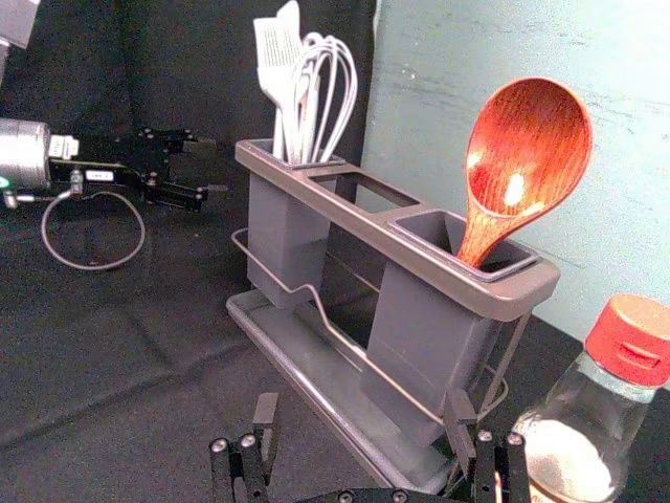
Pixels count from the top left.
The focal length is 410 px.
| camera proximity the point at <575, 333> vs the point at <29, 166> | the point at <29, 166> |
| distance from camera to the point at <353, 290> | 17.6 in |
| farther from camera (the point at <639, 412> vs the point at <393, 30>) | the point at <393, 30> |
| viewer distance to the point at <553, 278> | 7.6 in |
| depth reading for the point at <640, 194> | 23.6 in |
